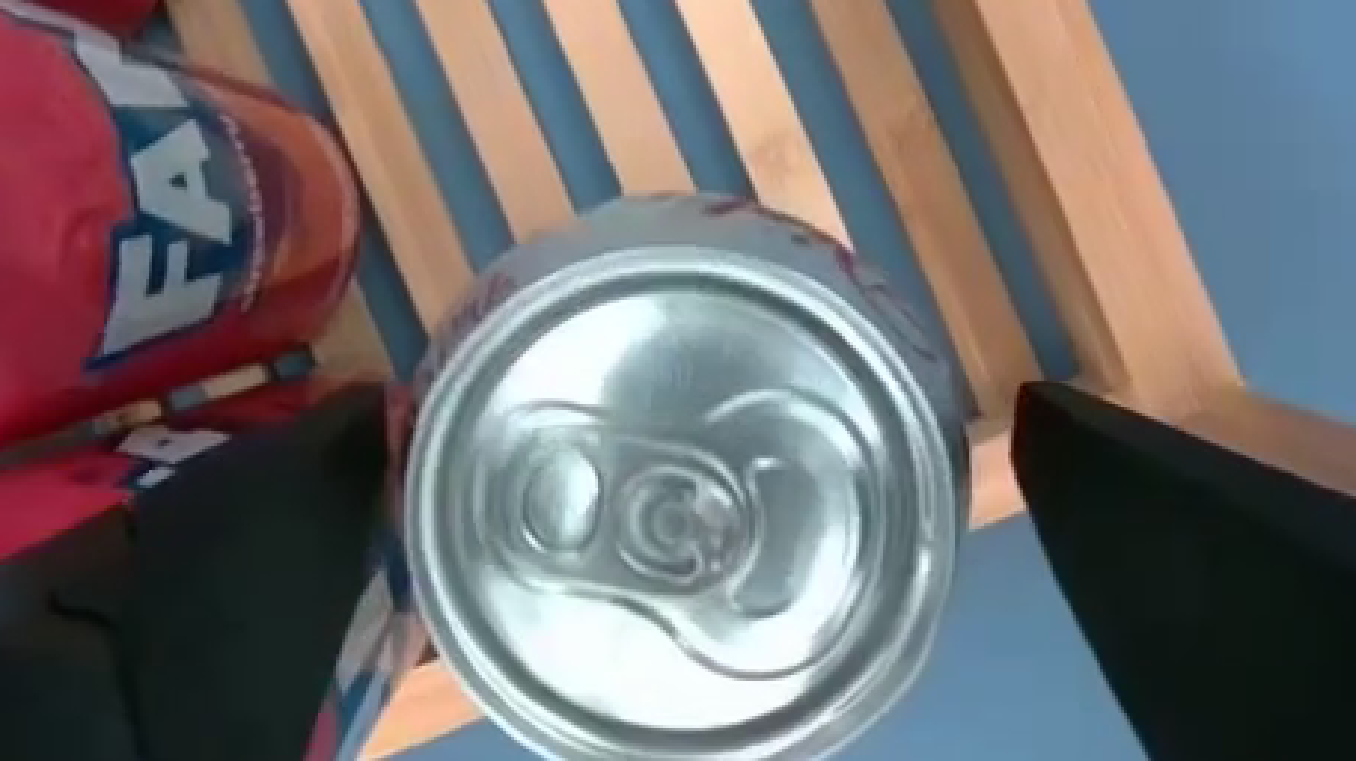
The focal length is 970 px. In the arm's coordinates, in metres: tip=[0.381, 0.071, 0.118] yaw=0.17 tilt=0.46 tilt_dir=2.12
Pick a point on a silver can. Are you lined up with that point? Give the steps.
Silver can: pixel (676, 494)
Spot straight below the gripper: (701, 425)
Gap right in the picture ~ -0.001 m
Gap up in the picture ~ -0.006 m
Picture right, in the arm's axes = (cos(yaw), sin(yaw)) = (cos(0.17), sin(0.17)) = (0.986, 0.169)
Picture up, in the arm's axes = (-sin(yaw), cos(yaw)) = (-0.169, 0.986)
Move = gap right * picture right + gap up * picture up = -0.001 * (0.986, 0.169) + (-0.006) * (-0.169, 0.986) = (0.000, -0.006) m
Goal = tip + move = (0.381, 0.071) + (0.000, -0.006) = (0.381, 0.065) m
Length of the move = sqrt(0.000**2 + (-0.006)**2) = 0.006 m
Lined up (within 0.02 m)? 0.006 < 0.02, so yes
